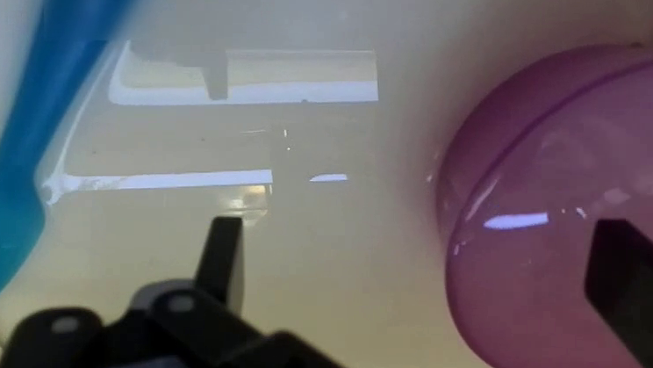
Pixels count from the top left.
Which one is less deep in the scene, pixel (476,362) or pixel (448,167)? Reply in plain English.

Between pixel (476,362) and pixel (448,167), the one closer to the camera is pixel (448,167).

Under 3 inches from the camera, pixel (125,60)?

no

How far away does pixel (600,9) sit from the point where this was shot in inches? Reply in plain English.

Pixel (600,9) is at a depth of 8.1 inches.

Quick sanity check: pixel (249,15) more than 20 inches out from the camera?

no

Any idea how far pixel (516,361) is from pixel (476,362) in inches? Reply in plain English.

Pixel (516,361) and pixel (476,362) sit about 2.8 inches from each other.

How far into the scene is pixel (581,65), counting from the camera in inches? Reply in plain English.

Pixel (581,65) has a depth from the camera of 7.3 inches.

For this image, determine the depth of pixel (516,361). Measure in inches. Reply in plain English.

Looking through the camera, pixel (516,361) is about 8.3 inches away.

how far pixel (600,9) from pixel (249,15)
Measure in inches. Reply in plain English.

distance from pixel (600,9) to pixel (249,15) is roughly 4.3 inches

